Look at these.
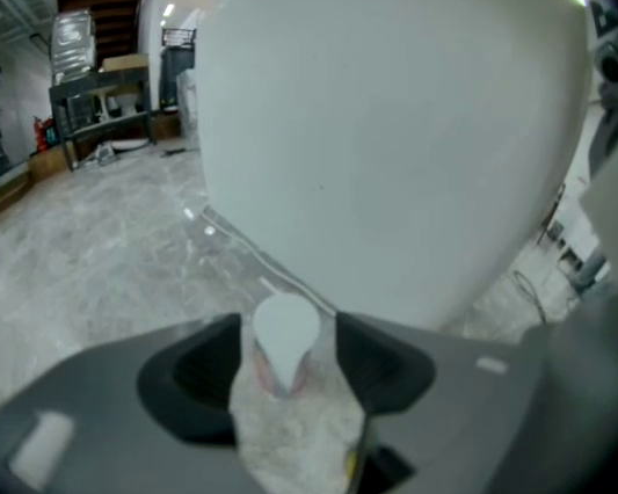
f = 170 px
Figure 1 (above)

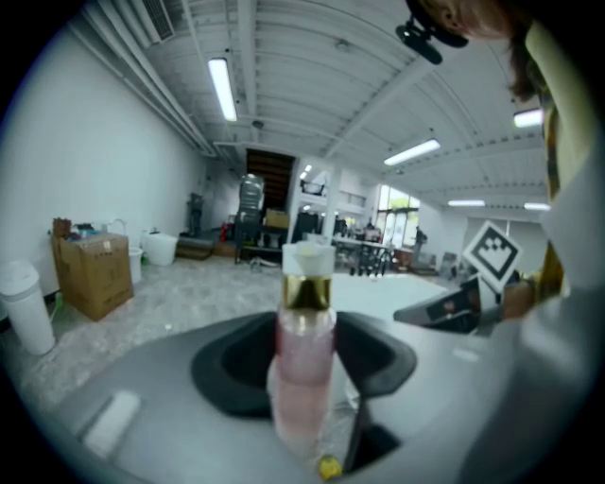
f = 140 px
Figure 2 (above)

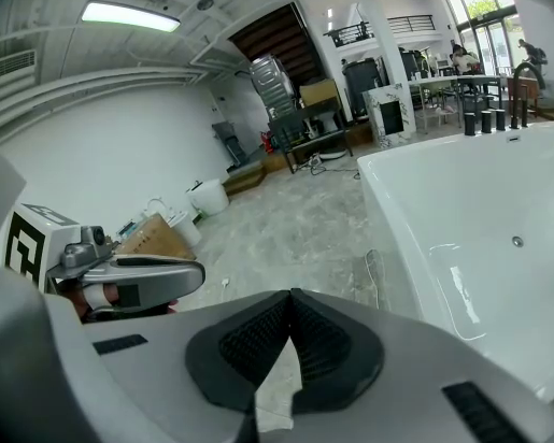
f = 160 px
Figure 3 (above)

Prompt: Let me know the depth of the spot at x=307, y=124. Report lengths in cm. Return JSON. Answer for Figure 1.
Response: {"estimate_cm": 20.8}

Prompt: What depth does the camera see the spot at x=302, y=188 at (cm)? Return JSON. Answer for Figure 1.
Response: {"estimate_cm": 27.2}

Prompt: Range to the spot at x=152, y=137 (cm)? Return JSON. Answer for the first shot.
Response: {"estimate_cm": 116.5}

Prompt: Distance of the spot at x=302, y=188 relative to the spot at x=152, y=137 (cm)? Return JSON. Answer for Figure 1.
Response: {"estimate_cm": 207.8}

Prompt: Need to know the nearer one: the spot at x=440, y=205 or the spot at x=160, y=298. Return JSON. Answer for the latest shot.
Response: {"estimate": "spot at x=160, y=298"}

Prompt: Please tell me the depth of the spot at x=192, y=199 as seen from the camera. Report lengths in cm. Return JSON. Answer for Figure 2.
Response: {"estimate_cm": 280.1}

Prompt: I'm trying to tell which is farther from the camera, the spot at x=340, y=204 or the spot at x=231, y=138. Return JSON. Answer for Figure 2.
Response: {"estimate": "spot at x=340, y=204"}

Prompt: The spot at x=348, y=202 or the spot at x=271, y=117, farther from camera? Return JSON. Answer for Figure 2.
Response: {"estimate": "spot at x=348, y=202"}

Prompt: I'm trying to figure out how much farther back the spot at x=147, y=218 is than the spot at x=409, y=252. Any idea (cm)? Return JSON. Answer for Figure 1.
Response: {"estimate_cm": 22.1}

